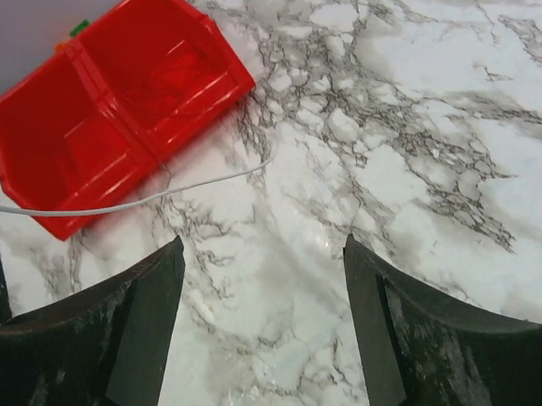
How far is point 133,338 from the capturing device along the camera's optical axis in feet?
0.318

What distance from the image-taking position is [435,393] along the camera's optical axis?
0.064 meters

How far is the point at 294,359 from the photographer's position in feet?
0.853

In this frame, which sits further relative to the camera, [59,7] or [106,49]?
[59,7]

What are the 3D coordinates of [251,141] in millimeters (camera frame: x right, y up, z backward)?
(-19, 60, -359)

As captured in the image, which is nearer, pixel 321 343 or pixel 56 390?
pixel 56 390

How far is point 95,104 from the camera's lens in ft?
1.108

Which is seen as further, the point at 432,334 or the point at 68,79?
the point at 68,79

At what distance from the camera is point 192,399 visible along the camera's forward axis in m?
0.272

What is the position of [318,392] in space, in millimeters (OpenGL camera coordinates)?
(32, -128, -246)

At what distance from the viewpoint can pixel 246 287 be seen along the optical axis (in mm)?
296

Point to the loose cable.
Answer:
(146, 200)

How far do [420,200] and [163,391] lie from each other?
24.7 cm

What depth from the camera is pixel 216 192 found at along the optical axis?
1.138ft

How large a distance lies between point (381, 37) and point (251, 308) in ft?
0.937

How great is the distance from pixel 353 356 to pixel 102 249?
0.259 metres

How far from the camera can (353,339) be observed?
0.253 meters

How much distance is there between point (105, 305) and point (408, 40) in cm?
36.0
